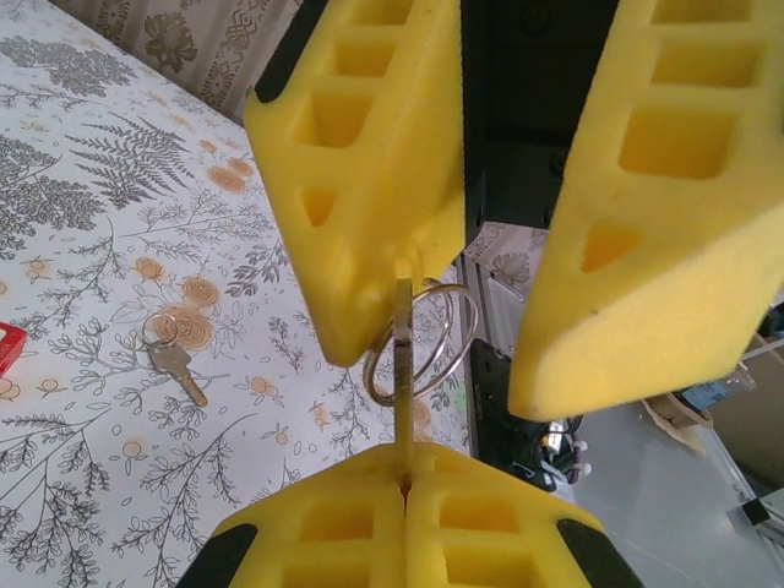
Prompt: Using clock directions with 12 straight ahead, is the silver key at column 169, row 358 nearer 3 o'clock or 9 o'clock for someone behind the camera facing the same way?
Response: 9 o'clock

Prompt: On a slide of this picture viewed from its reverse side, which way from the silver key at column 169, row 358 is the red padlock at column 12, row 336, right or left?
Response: right

